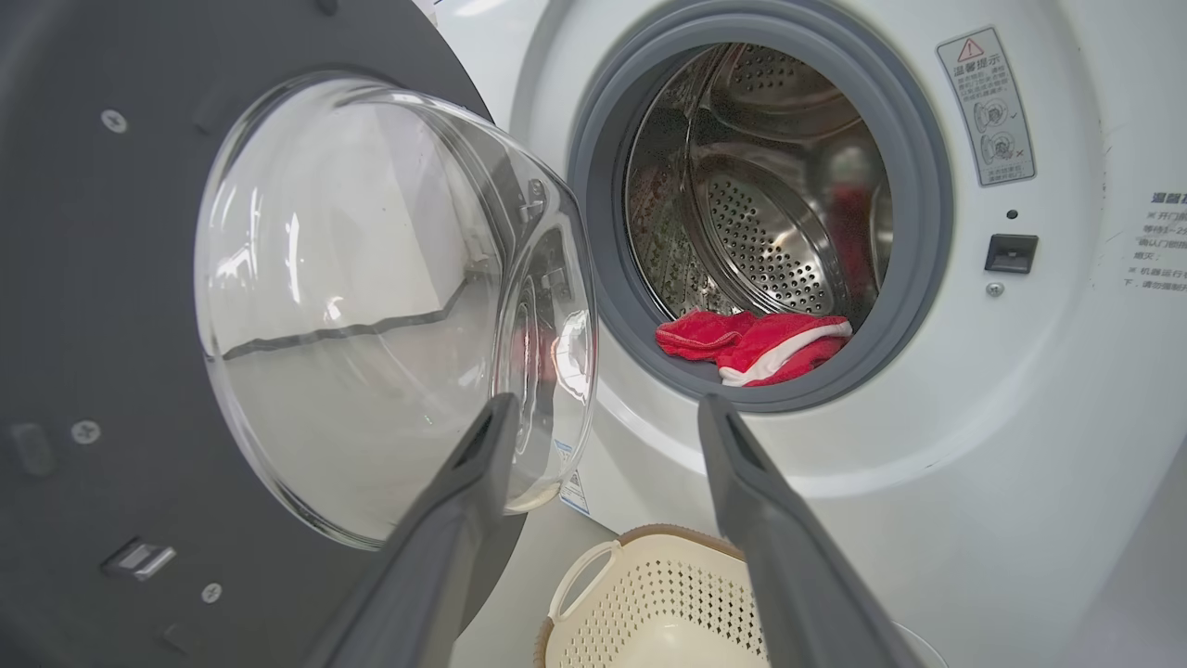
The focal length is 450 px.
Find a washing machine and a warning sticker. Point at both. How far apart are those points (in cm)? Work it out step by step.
Washing machine: pixel (953, 133), depth ≈ 24.9 cm
Warning sticker: pixel (975, 61), depth ≈ 22.9 cm
Difference in the image plane ≈ 2.9 cm
Depth difference = 24.9 - 22.9 = 2.0 cm
Straight-line distance = √(difference in the image plane² + depth difference²) = √(2.9² + 2.0²) = 3.5 cm
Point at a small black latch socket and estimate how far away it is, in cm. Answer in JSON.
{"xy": [1012, 247], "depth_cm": 25.1}
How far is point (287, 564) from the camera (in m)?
0.204
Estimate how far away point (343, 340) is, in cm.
22.6
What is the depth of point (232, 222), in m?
0.183
